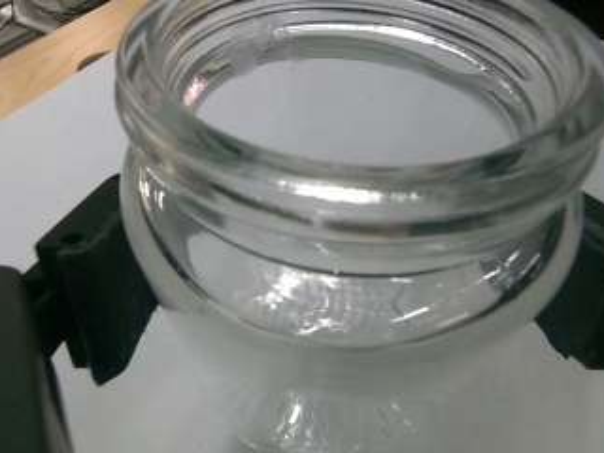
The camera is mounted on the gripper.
Say the depth of pixel <95, 163>. In millimetres, please.
about 263 millimetres
At what distance from the camera does pixel <8, 150> appear? In millimetres, please.
about 268 millimetres
Report the depth value at pixel <244, 433>. In millimetres, please.
about 165 millimetres
which is nearer, pixel <87, 310> or pixel <489, 387>
pixel <87, 310>
In this picture, how far from the camera is pixel <569, 363>? In millimetres, please.
about 193 millimetres
